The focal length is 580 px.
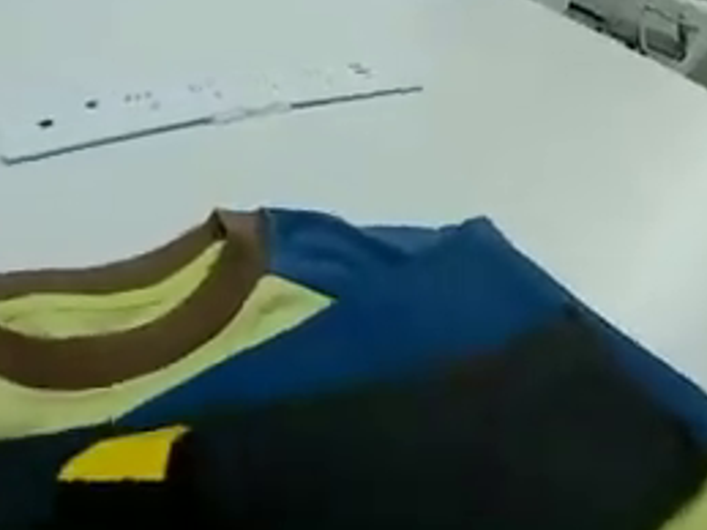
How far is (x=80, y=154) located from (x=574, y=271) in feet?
0.83

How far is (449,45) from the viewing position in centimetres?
48.9

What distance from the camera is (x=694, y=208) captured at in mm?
326

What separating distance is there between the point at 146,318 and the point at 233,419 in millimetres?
49

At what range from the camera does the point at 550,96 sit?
1.416 ft

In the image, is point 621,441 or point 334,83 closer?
point 621,441

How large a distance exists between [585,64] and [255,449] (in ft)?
1.72

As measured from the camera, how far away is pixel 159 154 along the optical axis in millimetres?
279

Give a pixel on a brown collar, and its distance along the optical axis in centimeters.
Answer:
(80, 312), 18.5 centimeters

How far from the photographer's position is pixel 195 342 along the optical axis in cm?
18.6

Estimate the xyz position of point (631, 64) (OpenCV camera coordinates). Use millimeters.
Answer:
(314, -233, 580)

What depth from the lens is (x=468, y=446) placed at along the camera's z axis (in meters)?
0.17

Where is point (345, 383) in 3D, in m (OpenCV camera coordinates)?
(-0.004, 0.038, 0.184)

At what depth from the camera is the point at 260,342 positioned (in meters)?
0.19

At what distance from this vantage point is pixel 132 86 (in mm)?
329

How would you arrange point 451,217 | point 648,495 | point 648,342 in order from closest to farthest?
point 648,495 < point 648,342 < point 451,217

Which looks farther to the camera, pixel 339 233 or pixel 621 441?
pixel 339 233

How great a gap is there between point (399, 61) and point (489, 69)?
0.275 feet
